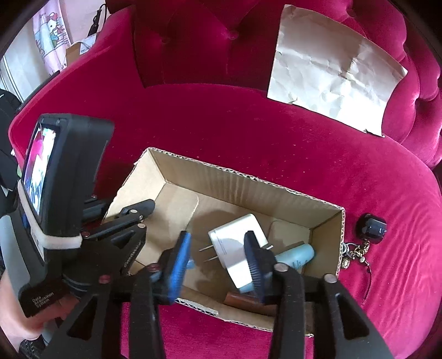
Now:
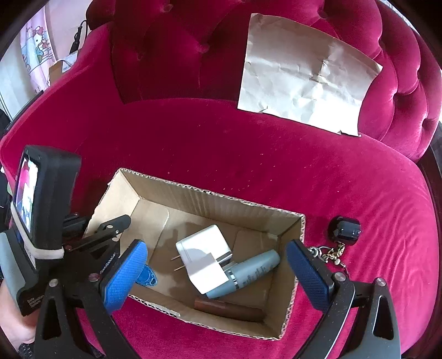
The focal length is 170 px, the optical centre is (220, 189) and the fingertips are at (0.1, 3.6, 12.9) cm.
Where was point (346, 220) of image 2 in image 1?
[374, 218]
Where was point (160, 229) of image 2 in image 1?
[189, 216]
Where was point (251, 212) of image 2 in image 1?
[293, 202]
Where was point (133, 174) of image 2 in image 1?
[164, 154]
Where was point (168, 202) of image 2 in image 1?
[199, 187]
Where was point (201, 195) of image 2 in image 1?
[243, 180]
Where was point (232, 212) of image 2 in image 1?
[273, 201]
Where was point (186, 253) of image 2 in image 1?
[221, 243]
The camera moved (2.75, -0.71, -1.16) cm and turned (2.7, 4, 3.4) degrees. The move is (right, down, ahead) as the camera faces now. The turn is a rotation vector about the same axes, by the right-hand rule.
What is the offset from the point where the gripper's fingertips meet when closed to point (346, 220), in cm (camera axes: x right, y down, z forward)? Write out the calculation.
Same point in image 1: (374, 218)
Lens distortion: too large to triangulate
Depth by eye ≈ 17.1 cm
Right of the camera ≈ 16.1 cm
Down from the camera ≈ 3.9 cm
From the fingertips = (right, down, depth) - fingertips = (16.1, 3.9, 17.1) - (0.1, 3.6, 12.9) = (16.0, 0.3, 4.2) cm
Between the fingers? no
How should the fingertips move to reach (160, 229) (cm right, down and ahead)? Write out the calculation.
Same point in image 1: (189, 216)
Lens distortion: too large to triangulate
Depth by eye ≈ 20.2 cm
Right of the camera ≈ -7.5 cm
Down from the camera ≈ 5.0 cm
From the fingertips = (right, down, depth) - fingertips = (-7.5, 5.0, 20.2) - (0.1, 3.6, 12.9) = (-7.6, 1.4, 7.3) cm
Between the fingers? no
